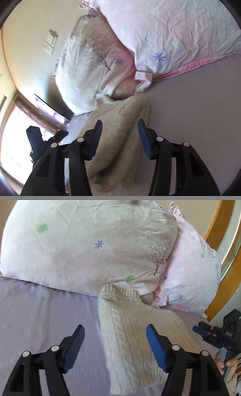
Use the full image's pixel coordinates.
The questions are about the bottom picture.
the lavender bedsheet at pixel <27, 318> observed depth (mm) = 145
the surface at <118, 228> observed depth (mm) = 202
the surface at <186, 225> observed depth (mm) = 315
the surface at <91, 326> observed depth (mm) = 203
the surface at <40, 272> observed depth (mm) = 203
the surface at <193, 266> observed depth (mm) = 351
